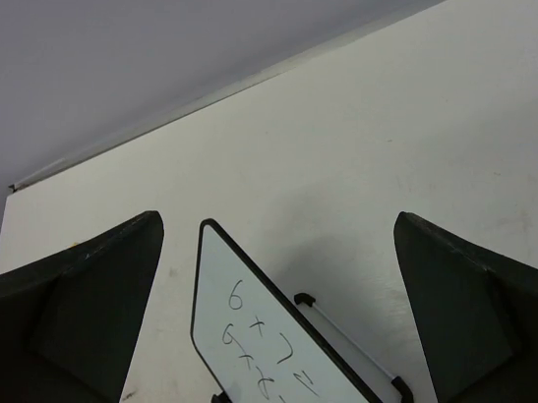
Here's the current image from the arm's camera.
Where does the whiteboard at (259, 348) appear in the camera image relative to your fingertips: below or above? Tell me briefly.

In the camera image, the whiteboard at (259, 348) is below the fingertips.

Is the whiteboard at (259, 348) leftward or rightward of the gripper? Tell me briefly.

Confirmed: left.

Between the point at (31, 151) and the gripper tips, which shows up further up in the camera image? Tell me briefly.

The point at (31, 151) is further up in the camera image.

